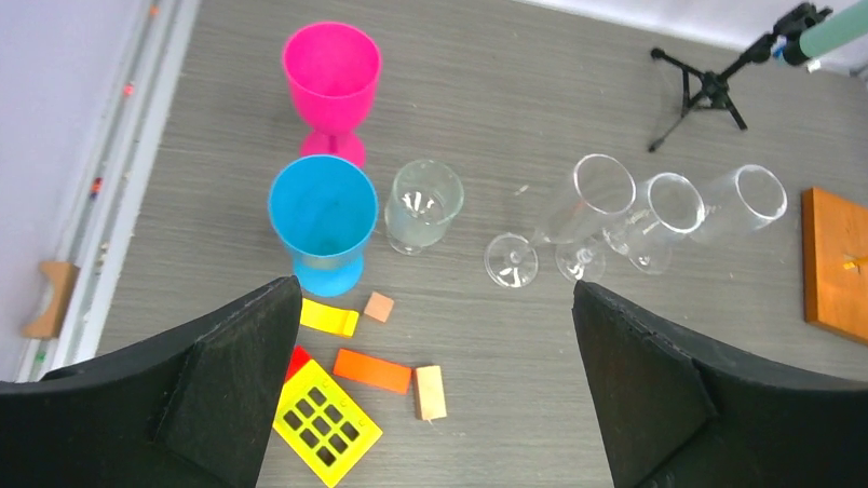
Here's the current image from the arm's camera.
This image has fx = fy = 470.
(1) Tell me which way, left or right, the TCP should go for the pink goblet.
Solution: left
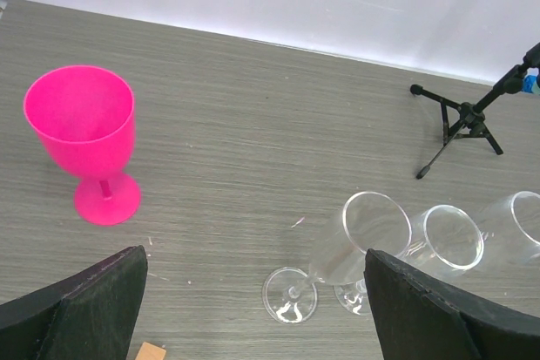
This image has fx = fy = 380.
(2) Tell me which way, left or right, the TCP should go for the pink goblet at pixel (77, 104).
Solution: left
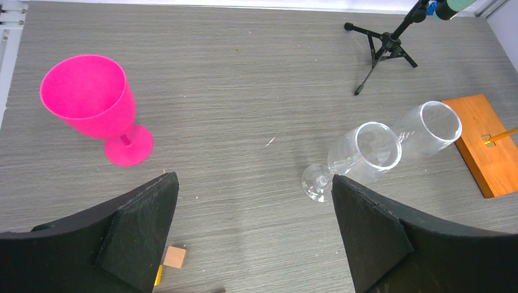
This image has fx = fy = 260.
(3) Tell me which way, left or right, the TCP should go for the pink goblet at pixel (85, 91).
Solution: left
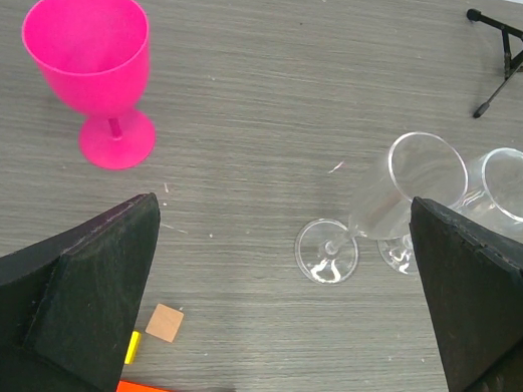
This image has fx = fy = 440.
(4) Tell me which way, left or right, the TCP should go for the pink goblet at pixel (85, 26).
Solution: left
